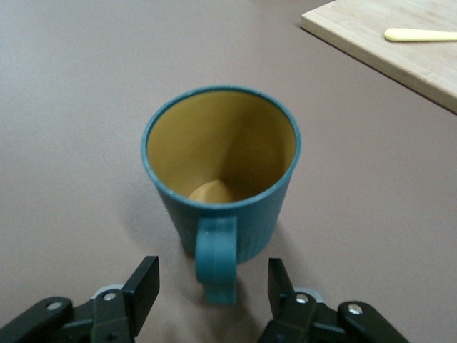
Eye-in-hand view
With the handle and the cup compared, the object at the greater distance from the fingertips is the cup.
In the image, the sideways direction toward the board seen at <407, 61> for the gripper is right.
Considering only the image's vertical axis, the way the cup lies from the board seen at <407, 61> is down.
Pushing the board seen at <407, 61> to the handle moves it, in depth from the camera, closer
